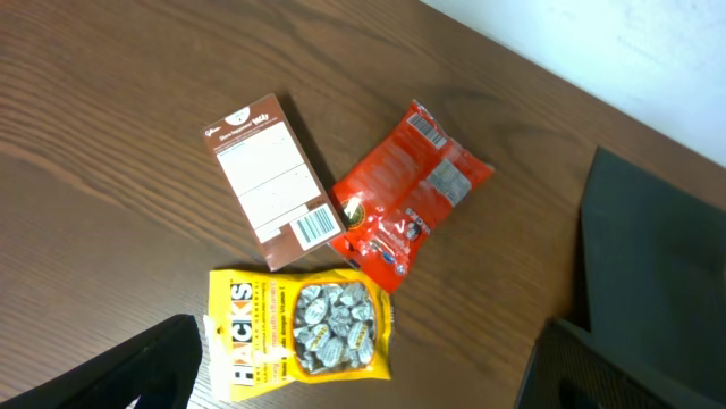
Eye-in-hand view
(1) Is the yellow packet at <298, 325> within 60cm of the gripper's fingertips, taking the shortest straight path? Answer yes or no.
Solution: Yes
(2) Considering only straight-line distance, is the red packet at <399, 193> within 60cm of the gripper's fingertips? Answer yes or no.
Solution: Yes
